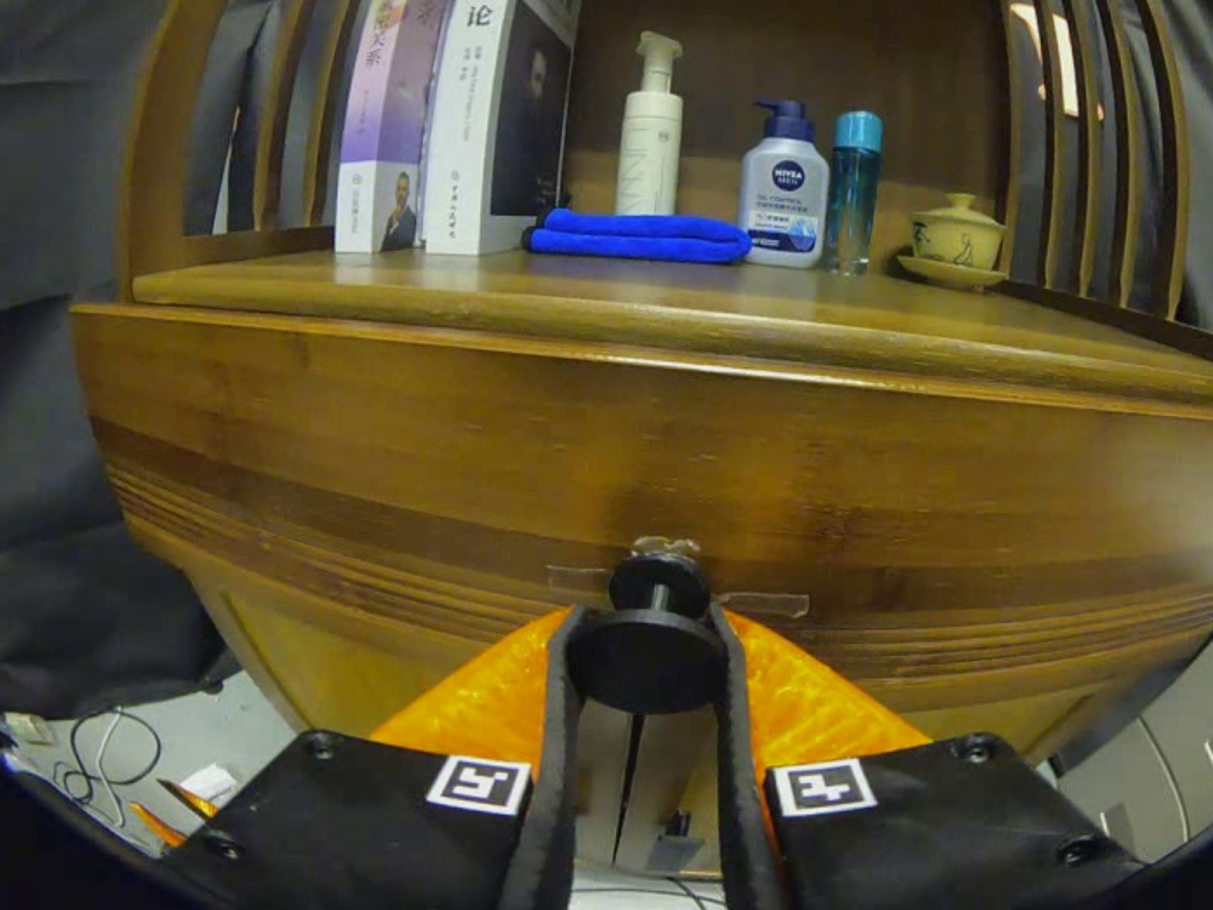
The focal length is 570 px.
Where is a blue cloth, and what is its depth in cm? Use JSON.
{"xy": [684, 239], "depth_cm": 33.9}
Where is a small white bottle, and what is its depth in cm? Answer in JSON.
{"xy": [784, 164], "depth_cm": 35.8}
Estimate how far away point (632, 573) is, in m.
0.14
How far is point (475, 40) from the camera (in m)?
0.26
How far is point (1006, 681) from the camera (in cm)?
16.3
